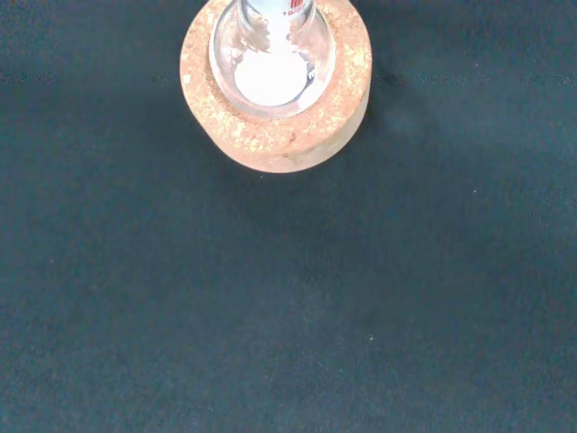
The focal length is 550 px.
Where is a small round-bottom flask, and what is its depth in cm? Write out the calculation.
Position in the image: (271, 50)
Opposite edges: (209, 59), (334, 59)
Size in pixels = 334 − 209 = 125 px
Physical size ≈ 4.9 cm
Distance = focal length × physical size ÷ size in pixels = 550 × 4.9 ÷ 125 = 21.6 cm
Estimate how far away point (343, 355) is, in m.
0.228
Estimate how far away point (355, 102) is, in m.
0.217
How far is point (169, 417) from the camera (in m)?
0.230
